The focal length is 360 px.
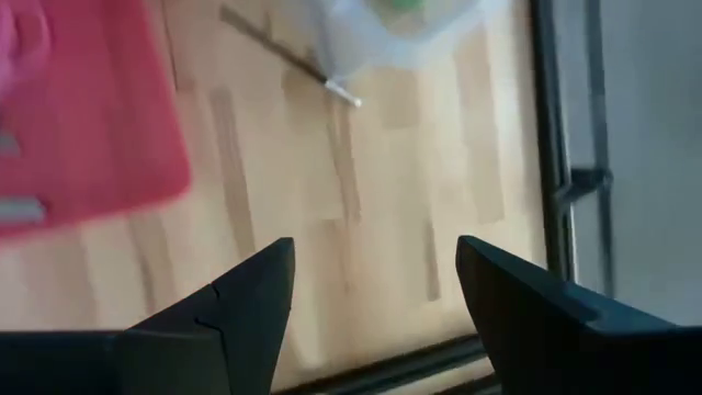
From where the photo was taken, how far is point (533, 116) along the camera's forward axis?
398 millimetres

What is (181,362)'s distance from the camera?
45 millimetres

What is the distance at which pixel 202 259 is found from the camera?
0.31m

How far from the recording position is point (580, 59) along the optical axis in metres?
0.41

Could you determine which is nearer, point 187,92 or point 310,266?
point 187,92

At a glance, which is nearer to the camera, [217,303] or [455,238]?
[217,303]

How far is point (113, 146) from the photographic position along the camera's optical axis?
11.25 inches

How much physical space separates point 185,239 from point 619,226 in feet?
1.66

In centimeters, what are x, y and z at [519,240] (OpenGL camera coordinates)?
(19.3, -5.2, -40.4)

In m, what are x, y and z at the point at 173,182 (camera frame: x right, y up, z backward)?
(-0.147, 0.011, -0.299)

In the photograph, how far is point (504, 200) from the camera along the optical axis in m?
0.40

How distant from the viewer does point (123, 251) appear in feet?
0.96

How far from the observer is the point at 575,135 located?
0.41 meters

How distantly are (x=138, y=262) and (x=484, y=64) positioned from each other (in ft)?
1.25

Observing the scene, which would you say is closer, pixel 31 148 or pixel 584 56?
pixel 31 148

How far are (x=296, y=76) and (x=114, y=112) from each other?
0.499 feet

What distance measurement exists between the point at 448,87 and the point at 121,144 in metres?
0.30
